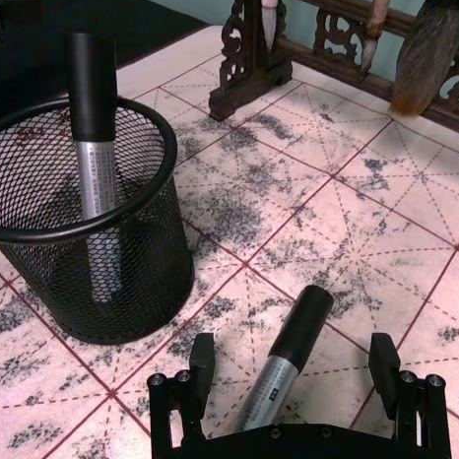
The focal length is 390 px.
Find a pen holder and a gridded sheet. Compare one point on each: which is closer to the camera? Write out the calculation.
Pen holder: at (129, 272), depth ~ 17.1 cm
Gridded sheet: at (405, 232), depth ~ 26.2 cm
Depths: 17.1 < 26.2
Closer: pen holder
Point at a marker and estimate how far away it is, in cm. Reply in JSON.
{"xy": [284, 363], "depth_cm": 18.8}
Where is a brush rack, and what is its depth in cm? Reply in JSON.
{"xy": [257, 45], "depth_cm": 32.0}
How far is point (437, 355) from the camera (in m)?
0.209
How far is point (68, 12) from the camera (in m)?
0.439
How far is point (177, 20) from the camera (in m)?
0.448
